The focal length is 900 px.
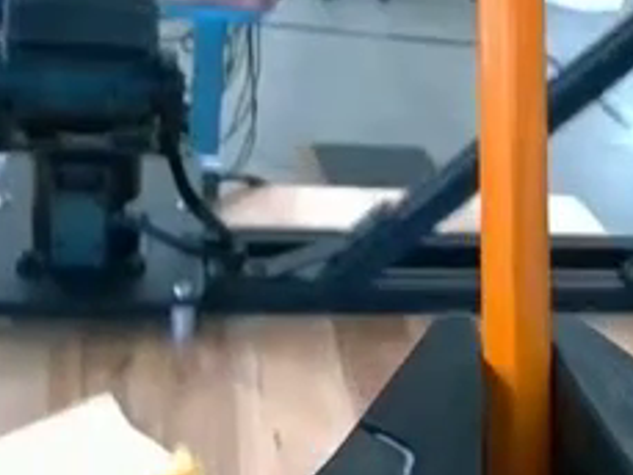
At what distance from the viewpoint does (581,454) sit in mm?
77

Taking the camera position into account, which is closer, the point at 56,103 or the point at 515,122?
the point at 515,122

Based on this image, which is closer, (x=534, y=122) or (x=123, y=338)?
(x=534, y=122)

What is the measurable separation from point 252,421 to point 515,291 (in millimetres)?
366

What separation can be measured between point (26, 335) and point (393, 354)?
0.633 ft

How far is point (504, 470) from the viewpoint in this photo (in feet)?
0.216

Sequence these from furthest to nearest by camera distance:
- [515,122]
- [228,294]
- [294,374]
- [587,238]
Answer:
[587,238] > [228,294] > [294,374] > [515,122]

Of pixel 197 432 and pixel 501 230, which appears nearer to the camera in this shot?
pixel 501 230

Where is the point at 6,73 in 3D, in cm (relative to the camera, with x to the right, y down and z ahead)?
(-14.5, -7.9, 45.0)

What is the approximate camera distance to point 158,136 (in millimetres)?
490

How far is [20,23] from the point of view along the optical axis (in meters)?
0.446

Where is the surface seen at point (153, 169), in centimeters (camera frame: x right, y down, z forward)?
(-9.6, -4.1, 56.1)

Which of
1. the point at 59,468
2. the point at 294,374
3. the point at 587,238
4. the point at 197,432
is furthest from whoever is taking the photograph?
the point at 587,238

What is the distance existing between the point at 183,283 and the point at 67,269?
61 millimetres

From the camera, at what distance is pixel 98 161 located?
484 millimetres

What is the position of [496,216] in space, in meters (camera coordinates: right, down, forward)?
(0.018, -0.002, 0.088)

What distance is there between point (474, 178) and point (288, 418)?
16.8 centimetres

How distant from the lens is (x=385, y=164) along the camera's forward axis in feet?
9.610

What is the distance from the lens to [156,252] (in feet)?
1.712

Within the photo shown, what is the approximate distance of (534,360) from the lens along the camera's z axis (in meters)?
0.087

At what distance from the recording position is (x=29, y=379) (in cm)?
46.1

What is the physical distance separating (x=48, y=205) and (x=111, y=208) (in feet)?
0.104

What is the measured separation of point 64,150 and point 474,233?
0.871 ft
